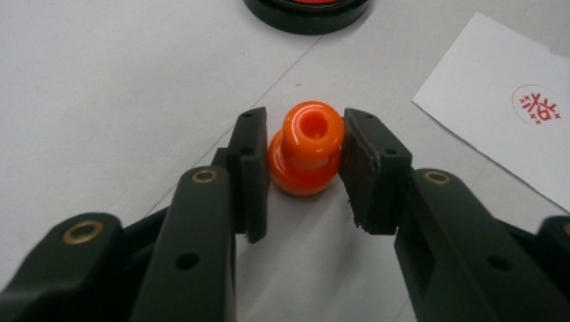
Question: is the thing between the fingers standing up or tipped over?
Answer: It's standing upright.

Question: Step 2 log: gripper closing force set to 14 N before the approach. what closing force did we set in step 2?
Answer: 14 N

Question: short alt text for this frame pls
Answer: Black gripper around a glossy orange knobbed object

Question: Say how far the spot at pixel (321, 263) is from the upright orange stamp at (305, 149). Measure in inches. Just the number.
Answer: 1.7

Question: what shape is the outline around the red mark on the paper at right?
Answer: A circle

